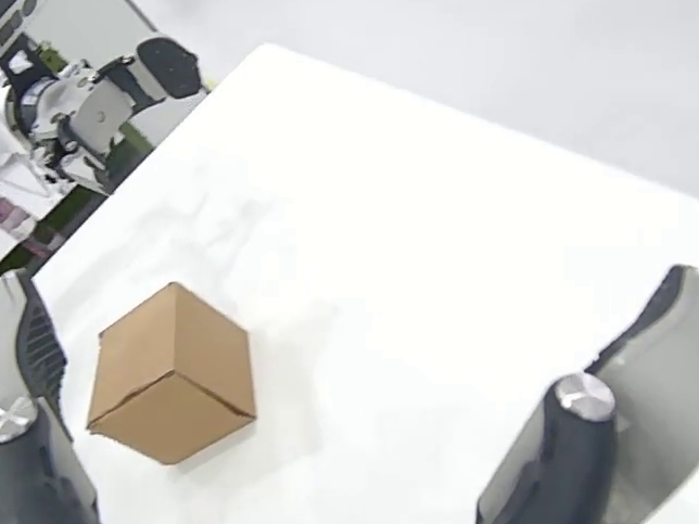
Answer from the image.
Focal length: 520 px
What would you say the width of the cardboard at <174, 380> is? Tell me briefly.
Looks like 0.127 metres.
What's the depth to the cardboard at <174, 380>? Tell me briefly.
Around 0.325 metres.
